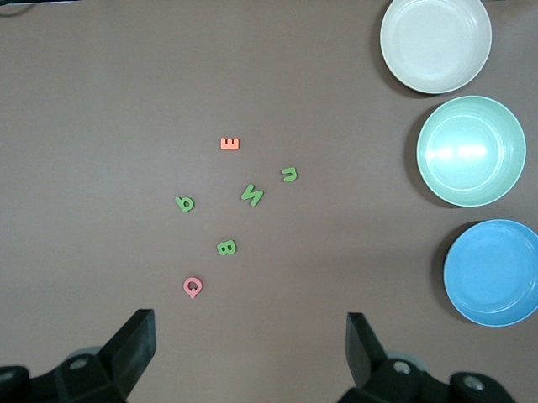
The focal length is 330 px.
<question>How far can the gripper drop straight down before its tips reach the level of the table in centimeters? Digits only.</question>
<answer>44.0</answer>
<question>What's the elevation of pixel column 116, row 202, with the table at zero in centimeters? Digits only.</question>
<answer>0.0</answer>
